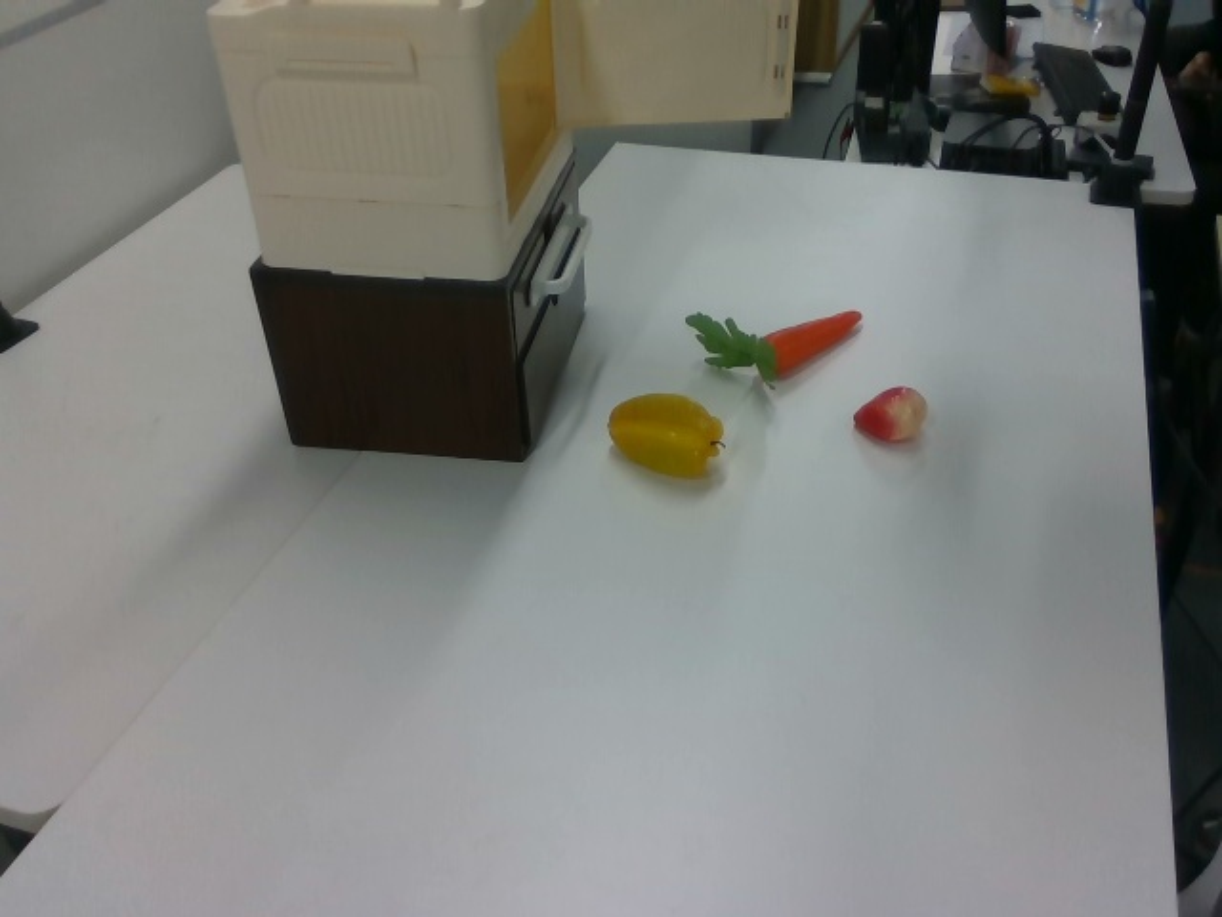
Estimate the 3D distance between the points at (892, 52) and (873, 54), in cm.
4.6
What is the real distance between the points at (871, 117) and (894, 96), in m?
0.100
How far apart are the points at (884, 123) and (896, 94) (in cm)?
9.3
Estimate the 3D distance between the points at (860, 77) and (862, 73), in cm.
0.4
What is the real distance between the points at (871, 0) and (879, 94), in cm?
8.2
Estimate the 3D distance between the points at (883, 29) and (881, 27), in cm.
0.2
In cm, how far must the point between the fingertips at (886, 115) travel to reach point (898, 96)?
4.4
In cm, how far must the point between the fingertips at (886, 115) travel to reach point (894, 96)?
4.4
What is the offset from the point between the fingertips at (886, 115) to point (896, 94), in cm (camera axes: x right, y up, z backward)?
1.6, 3.0, -2.9
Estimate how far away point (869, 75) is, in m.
1.078
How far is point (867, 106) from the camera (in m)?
1.087
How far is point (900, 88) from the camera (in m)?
1.164
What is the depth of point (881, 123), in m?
1.093
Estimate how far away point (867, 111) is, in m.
1.090
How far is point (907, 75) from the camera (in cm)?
115.3
